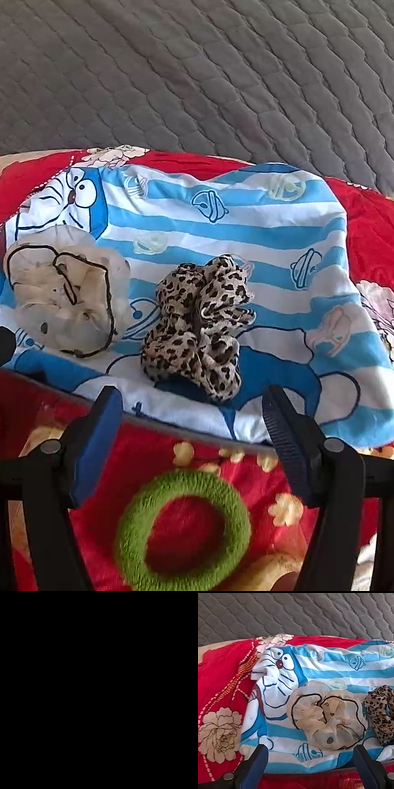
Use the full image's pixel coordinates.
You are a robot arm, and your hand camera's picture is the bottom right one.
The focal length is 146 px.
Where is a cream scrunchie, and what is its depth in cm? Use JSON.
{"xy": [328, 721], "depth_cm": 19.0}
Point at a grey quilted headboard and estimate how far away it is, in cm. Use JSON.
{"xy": [314, 593], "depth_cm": 36.7}
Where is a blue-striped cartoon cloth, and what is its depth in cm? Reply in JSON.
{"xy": [338, 669], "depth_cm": 29.5}
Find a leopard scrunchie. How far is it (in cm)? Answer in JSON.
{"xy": [388, 715], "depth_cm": 20.3}
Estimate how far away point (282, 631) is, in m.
0.448
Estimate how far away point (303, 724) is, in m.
0.174
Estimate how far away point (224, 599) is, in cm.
32.4
